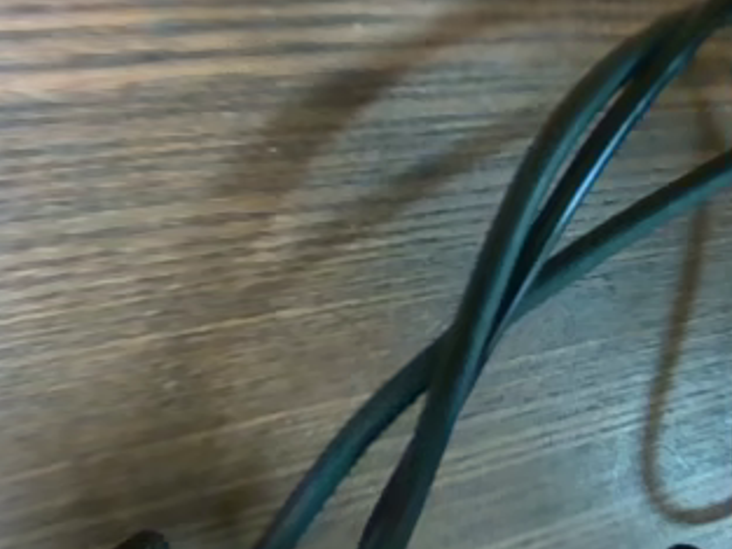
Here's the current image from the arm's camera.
1. Please identify which of the spot at pixel (129, 146) and the spot at pixel (583, 456) is nearest the camera.
The spot at pixel (129, 146).
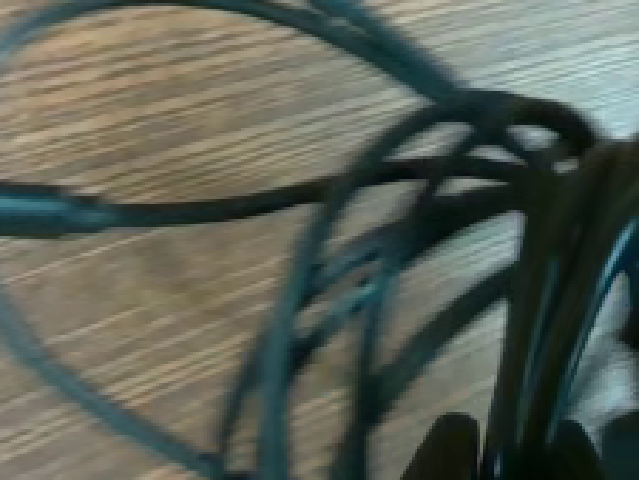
2. Please identify which of the spot at pixel (188, 4) and the spot at pixel (617, 41) is nearest the camera.
The spot at pixel (188, 4).
